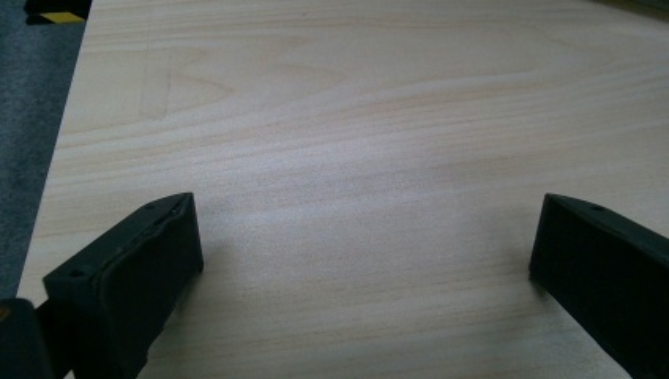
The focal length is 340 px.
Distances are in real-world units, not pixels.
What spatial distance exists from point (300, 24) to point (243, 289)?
107 millimetres

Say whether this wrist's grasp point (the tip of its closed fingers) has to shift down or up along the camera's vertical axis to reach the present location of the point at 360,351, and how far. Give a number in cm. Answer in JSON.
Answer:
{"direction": "down", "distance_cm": 3.4}

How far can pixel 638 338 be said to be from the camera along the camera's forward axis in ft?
0.201

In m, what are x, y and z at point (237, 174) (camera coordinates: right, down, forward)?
(-0.031, -0.005, 0.111)

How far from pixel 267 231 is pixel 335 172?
1.11 inches

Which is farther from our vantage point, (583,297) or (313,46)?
(313,46)

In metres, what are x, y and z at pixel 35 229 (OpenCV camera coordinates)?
(-0.091, 0.012, 0.104)

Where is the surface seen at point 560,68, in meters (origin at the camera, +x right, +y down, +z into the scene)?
(0.086, -0.046, 0.129)

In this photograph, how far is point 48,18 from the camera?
1043 mm

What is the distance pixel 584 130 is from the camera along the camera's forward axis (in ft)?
0.382

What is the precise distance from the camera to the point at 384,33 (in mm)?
138

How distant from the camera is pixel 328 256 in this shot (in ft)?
0.325

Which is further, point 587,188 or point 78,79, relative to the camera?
point 78,79

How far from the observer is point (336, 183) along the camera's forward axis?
0.357ft

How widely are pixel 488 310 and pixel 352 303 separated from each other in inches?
1.44

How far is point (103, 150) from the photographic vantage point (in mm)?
115

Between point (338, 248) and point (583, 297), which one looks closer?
point (583, 297)

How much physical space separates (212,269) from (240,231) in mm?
13

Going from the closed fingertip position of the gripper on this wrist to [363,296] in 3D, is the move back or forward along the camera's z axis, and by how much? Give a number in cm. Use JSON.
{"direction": "back", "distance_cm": 1.9}

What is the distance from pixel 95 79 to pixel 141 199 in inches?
2.30

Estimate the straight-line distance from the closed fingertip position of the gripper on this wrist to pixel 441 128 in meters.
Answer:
0.039

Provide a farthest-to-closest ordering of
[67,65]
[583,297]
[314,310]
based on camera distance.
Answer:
[67,65]
[314,310]
[583,297]

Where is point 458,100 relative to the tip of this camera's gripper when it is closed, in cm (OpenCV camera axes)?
(3.5, -4.0, 0.9)

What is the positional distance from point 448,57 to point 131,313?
0.426 feet

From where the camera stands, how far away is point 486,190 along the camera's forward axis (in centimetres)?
10.7

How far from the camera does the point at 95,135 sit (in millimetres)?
118

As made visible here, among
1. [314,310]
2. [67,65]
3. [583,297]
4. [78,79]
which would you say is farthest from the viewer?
[67,65]
